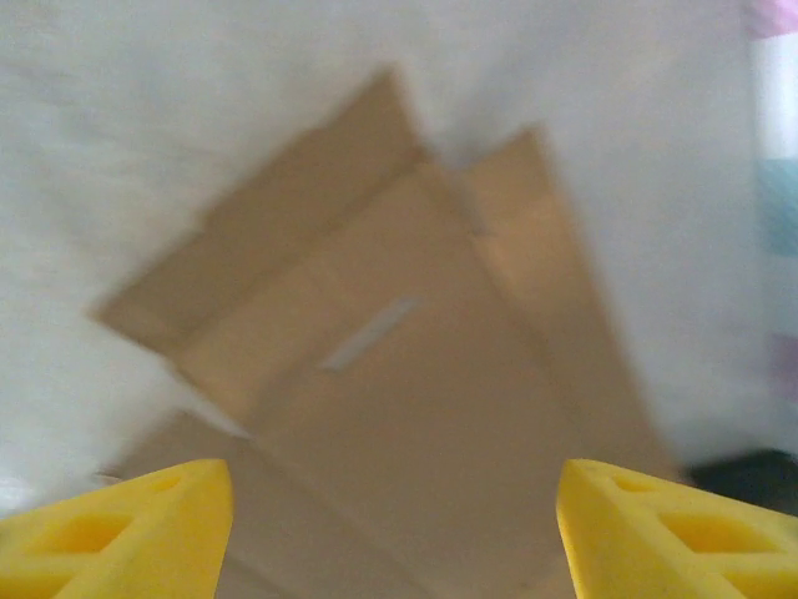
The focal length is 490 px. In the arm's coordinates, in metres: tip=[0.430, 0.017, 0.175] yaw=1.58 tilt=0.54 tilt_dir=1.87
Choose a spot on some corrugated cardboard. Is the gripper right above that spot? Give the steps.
Corrugated cardboard: at (331, 169)
Going straight down, the gripper lands at: (224, 294)
Gap right in the image ~ 0.050 m
Gap up in the image ~ 0.053 m
Image right, in the arm's axes = (cos(yaw), sin(yaw)) = (cos(1.58), sin(1.58)) = (-0.009, 1.000)
Image up, in the arm's axes = (-sin(yaw), cos(yaw)) = (-1.000, -0.009)
Move = gap right * image right + gap up * image up = 0.050 * (-0.009, 1.000) + 0.053 * (-1.000, -0.009) = (-0.053, 0.050) m
New position = tip + move = (0.430, 0.017) + (-0.053, 0.050) = (0.377, 0.067) m
Length of the move = sqrt((-0.053)**2 + 0.050**2) = 0.073 m
Lined up (within 0.02 m)? 0.073 >= 0.02, so no
